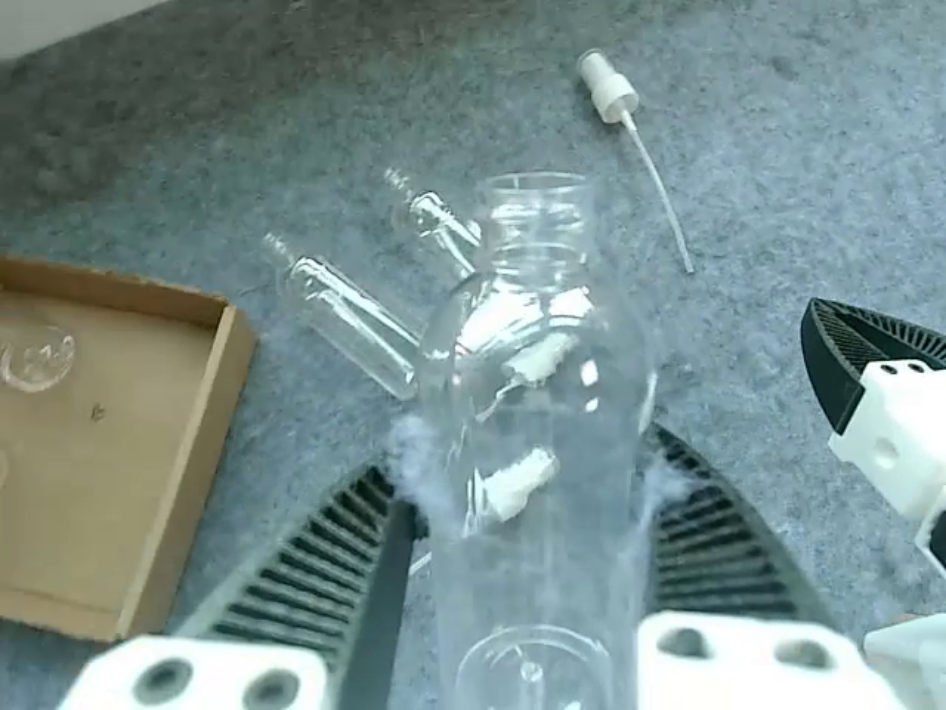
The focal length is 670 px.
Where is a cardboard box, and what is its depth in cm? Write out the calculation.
Position in the image: (200, 429)
Edges: (80, 638), (131, 277)
Span in pixels = sqrt((131 - 80)**2 + (638 - 277)**2) = 365 px
Physical span ~ 16.2 cm
Distance = focal length * physical span / span in pixels = 670 * 16.2 / 365 = 29.7 cm
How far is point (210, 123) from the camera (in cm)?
40.0
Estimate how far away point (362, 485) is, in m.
0.115
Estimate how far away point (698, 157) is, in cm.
38.7
